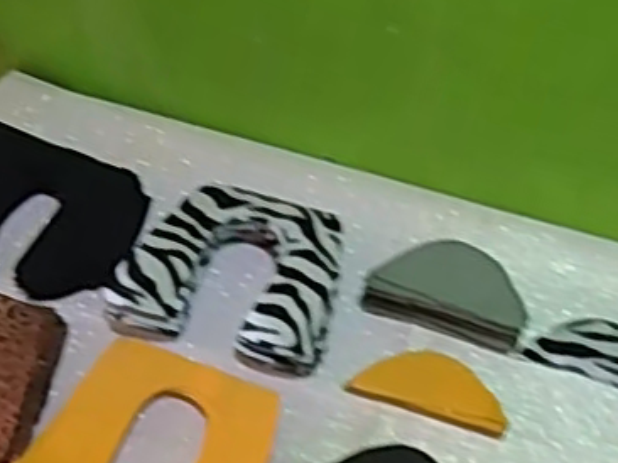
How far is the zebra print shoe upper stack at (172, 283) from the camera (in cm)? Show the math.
Edges: (115, 266), (331, 324)
Actual size ≈ 16.6 cm
Size in the image = sqrt((331 - 115)^2 + (324 - 266)^2) = 224 px
Focal length ≈ 970 px
Distance from the camera = focal length * actual size / size in the image = 970 * 16.6 / 224 = 71.9 cm
